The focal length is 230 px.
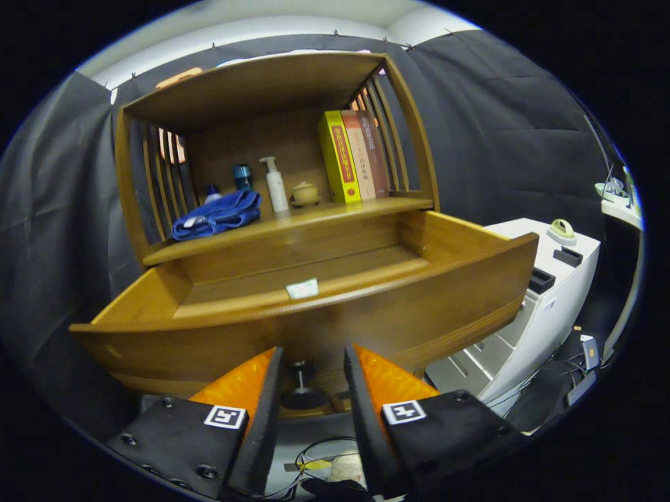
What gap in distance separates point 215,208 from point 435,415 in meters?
0.53

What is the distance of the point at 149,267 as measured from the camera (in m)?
0.33

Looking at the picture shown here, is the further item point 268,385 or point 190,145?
point 190,145

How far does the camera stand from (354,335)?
5.88 inches

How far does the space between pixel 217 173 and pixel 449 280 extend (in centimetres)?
74.3

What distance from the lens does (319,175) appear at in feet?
2.33

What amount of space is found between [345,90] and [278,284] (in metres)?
0.64

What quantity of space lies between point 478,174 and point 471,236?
1282 millimetres

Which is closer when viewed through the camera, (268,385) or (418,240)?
(268,385)

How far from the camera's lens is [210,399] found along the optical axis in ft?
0.22

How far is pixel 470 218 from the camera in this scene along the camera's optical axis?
1.25m

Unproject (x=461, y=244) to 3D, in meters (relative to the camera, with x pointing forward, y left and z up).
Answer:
(0.306, -0.191, 0.013)

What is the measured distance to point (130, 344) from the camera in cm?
11.7

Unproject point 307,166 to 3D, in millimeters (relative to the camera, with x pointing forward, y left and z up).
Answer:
(694, 84, 317)

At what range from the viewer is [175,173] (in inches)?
19.96

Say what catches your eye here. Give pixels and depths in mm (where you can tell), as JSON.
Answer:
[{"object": "knob", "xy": [303, 390]}, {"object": "drawer", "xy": [306, 307], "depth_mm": 135}]

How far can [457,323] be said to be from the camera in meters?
0.17

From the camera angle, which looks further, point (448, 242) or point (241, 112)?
point (241, 112)
